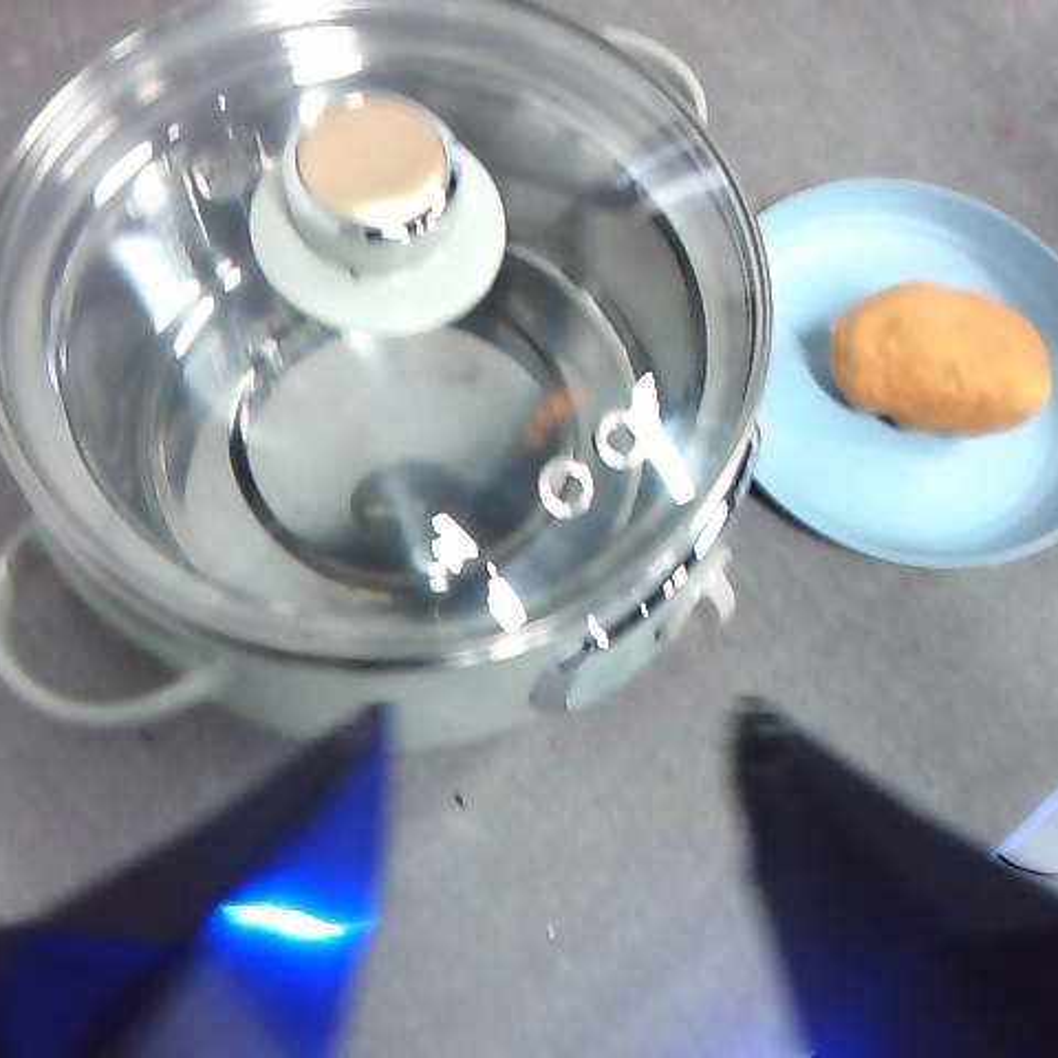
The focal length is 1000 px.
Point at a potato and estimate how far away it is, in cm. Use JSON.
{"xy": [926, 353], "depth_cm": 42.7}
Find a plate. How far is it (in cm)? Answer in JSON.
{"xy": [940, 501], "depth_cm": 45.6}
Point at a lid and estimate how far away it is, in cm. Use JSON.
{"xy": [373, 307], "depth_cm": 27.3}
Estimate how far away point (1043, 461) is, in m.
0.465
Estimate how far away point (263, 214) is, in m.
0.279
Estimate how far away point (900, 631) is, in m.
0.437
